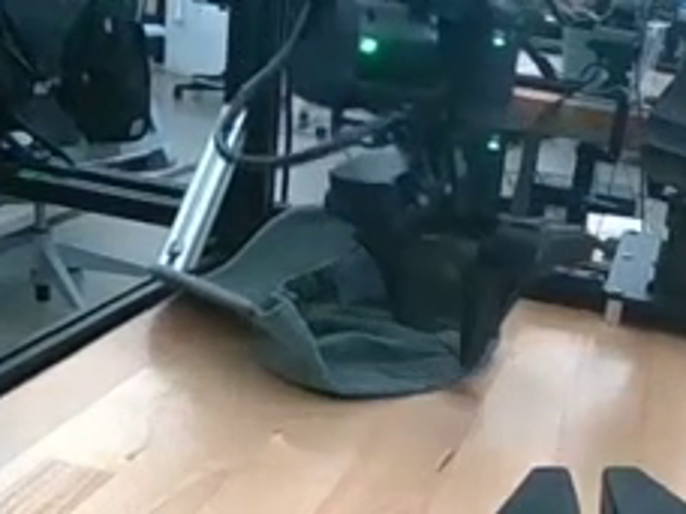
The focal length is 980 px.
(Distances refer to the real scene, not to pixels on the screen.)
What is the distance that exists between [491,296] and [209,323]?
212 millimetres

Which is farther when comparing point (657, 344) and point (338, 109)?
point (657, 344)

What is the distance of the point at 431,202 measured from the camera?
590 mm

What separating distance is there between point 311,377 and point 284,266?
0.098 metres

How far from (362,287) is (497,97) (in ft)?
0.522

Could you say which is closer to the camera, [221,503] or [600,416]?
[221,503]

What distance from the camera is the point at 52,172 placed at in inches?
41.34

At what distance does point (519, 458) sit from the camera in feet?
1.750

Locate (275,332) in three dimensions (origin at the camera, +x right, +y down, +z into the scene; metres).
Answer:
(-0.038, 0.045, 0.587)

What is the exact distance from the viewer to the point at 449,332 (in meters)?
0.628

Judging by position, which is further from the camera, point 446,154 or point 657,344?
point 657,344

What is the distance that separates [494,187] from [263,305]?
0.517 ft

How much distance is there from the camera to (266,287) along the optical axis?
25.44 inches

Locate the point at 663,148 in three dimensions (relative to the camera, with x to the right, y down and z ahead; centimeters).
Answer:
(23.4, -8.0, 70.1)

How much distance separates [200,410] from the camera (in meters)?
0.556

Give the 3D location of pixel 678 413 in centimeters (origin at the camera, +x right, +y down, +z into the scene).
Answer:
(22.1, 10.2, 61.6)

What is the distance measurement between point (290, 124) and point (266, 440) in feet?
1.400

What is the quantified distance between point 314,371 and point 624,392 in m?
0.216

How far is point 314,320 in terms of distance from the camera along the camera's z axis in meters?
0.629

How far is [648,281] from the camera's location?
0.785 meters

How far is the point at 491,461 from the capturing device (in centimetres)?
52.7
